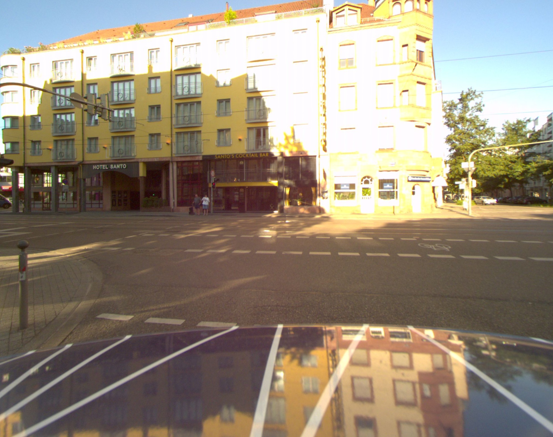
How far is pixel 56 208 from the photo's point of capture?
27.2 m

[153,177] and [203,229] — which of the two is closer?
[203,229]

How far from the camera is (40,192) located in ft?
105

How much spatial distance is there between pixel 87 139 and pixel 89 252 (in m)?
23.6

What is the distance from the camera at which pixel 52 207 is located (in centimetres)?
3043

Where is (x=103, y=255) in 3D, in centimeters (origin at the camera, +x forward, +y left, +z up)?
(745, 493, -104)

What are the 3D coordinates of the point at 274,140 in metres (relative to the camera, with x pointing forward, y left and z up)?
(21.83, 0.12, 6.93)

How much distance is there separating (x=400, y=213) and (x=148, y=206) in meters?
22.8

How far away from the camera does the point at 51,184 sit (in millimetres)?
30162

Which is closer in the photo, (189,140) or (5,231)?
(5,231)

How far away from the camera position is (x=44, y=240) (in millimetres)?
10313

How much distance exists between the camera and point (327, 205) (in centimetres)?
2120

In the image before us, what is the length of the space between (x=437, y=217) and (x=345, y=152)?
27.6 ft

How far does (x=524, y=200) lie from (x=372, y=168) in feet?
156

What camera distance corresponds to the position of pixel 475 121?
43016 millimetres

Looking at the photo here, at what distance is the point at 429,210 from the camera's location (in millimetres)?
21067

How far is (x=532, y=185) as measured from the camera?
64.7m

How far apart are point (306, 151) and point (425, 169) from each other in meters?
9.69

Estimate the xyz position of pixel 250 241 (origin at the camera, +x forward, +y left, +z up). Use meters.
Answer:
(9.09, 0.88, -0.77)

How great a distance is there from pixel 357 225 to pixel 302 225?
3.08 m

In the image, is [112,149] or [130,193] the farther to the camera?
[130,193]

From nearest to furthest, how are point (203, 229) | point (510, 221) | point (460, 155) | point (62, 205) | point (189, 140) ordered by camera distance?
1. point (203, 229)
2. point (510, 221)
3. point (189, 140)
4. point (62, 205)
5. point (460, 155)

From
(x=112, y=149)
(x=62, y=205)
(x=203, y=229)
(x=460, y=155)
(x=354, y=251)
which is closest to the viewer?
(x=354, y=251)
